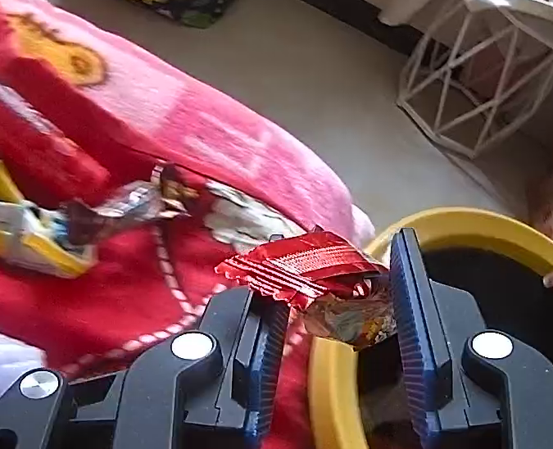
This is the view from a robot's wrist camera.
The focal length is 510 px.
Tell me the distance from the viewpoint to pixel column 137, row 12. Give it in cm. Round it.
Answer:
113 cm.
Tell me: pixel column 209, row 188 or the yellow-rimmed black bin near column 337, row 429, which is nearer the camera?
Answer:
The yellow-rimmed black bin near column 337, row 429.
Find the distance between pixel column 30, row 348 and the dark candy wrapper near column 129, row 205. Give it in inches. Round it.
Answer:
3 in.
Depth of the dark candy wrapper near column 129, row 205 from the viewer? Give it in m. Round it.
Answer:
0.24 m.
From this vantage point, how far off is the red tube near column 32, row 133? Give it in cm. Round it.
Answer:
23 cm.
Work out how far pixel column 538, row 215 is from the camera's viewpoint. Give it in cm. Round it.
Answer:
116 cm.
